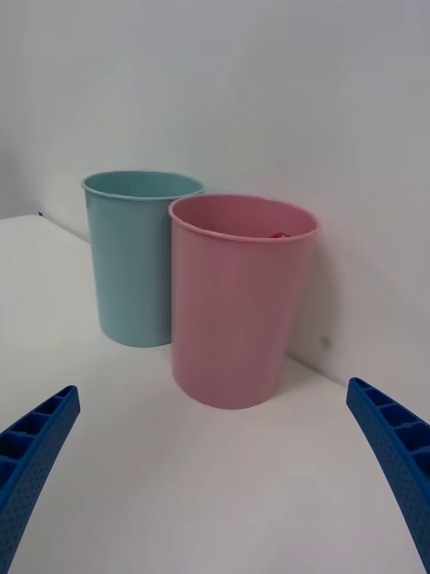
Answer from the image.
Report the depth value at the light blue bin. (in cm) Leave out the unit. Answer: 45.1
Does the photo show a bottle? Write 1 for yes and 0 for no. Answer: 0
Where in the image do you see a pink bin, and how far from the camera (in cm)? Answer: 240,311, 36.6 cm
